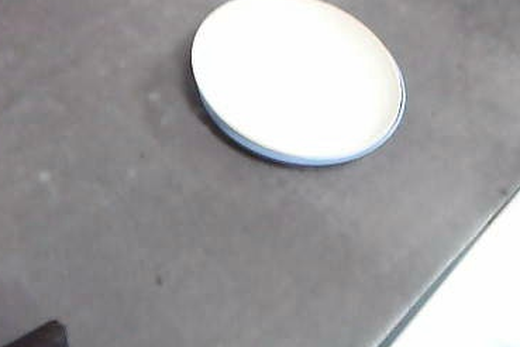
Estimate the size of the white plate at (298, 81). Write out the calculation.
Real size ≈ 20.4 cm
Opposite edges: (198, 31), (393, 128)
Size in the image = √((393 − 198)² + (128 − 31)²) = 218 px
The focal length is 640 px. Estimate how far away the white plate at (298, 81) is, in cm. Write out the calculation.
Distance = focal length × real size / size in the image = 640 × 20.4 / 218 = 59.9 cm
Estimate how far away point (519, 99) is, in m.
0.665
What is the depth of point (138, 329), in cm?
46.8
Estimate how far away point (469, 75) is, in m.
0.675
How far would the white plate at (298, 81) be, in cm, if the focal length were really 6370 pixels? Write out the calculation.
Distance = focal length × real size / size in the image = 6370 × 20.4 / 218 = 596.1 cm
